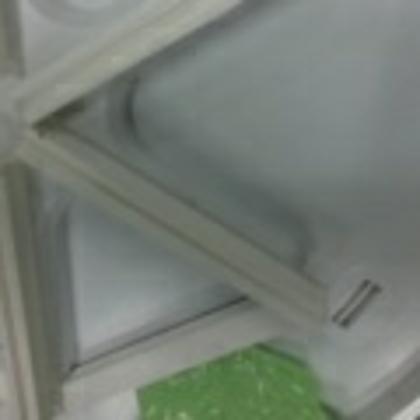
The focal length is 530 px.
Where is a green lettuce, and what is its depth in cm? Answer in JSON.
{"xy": [229, 386], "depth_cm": 15.8}
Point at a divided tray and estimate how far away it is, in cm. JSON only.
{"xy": [183, 232], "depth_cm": 12.4}
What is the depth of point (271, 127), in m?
0.130
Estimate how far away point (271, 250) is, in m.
0.138
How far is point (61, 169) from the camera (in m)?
0.120
